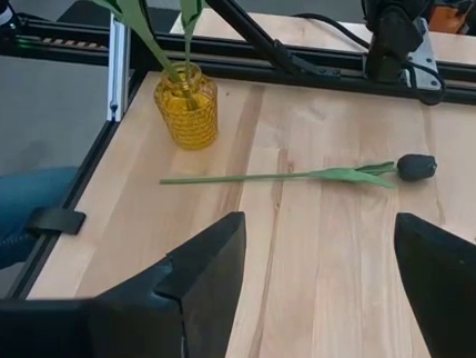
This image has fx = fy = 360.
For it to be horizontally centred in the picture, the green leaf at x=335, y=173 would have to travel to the left.
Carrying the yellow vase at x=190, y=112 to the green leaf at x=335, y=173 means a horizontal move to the right in the frame.
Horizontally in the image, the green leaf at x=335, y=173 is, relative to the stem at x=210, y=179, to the right.
